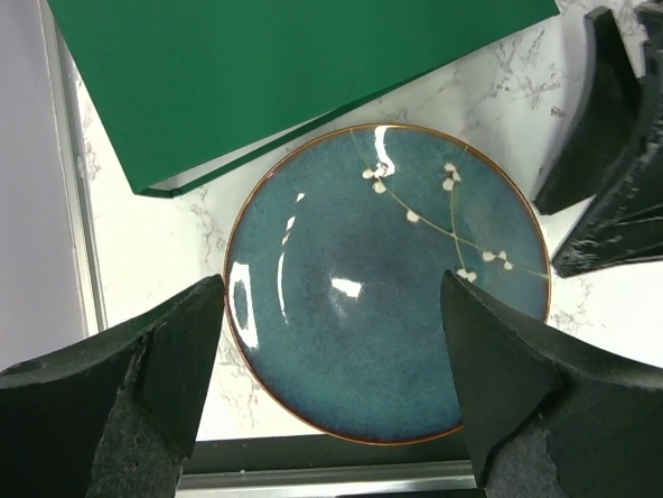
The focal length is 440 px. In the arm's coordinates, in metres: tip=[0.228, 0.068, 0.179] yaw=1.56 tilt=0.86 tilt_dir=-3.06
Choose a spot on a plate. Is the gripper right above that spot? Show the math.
Plate: at (346, 237)
Where the gripper would land: (359, 250)
Error right in the picture ≈ -0.009 m
Error up in the picture ≈ 0.009 m
Picture right, in the arm's axes = (cos(yaw), sin(yaw)) = (cos(1.56), sin(1.56)) = (0.011, 1.000)
Picture up, in the arm's axes = (-sin(yaw), cos(yaw)) = (-1.000, 0.011)
Move = error right · picture right + error up · picture up = -0.009 · (0.011, 1.000) + 0.009 · (-1.000, 0.011) = (-0.009, -0.009) m
Goal = tip + move = (0.228, 0.068) + (-0.009, -0.009) = (0.219, 0.059) m
Distance to move = √((-0.009)² + (-0.009)²) = 0.013 m
Lined up (within 0.02 m)? 0.013 < 0.02, so yes
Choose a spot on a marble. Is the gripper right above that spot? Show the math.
Marble: at (509, 99)
Where the gripper would land: (359, 250)
Error right in the picture ≈ 0.104 m
Error up in the picture ≈ 0.104 m
Picture right, in the arm's axes = (cos(yaw), sin(yaw)) = (cos(1.56), sin(1.56)) = (0.011, 1.000)
Picture up, in the arm's axes = (-sin(yaw), cos(yaw)) = (-1.000, 0.011)
Move = error right · picture right + error up · picture up = 0.104 · (0.011, 1.000) + 0.104 · (-1.000, 0.011) = (-0.103, 0.105) m
Goal = tip + move = (0.228, 0.068) + (-0.103, 0.105) = (0.125, 0.173) m
Distance to move = √((-0.103)² + 0.105²) = 0.147 m
Lined up (within 0.02 m)? 0.147 ≥ 0.02, so no
